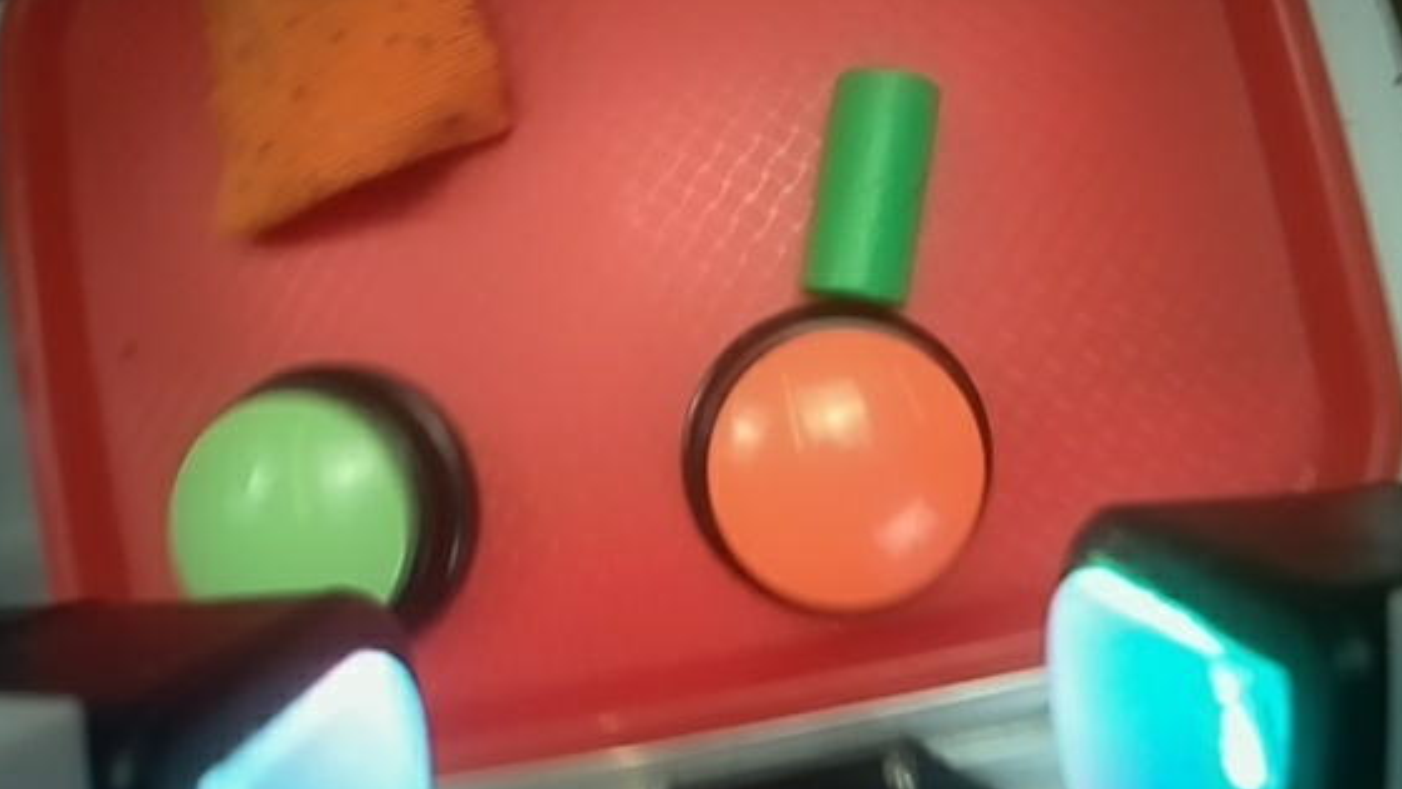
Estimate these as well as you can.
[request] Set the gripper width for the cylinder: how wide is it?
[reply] around 29 millimetres
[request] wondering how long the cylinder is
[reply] around 63 millimetres
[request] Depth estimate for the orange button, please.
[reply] around 214 millimetres
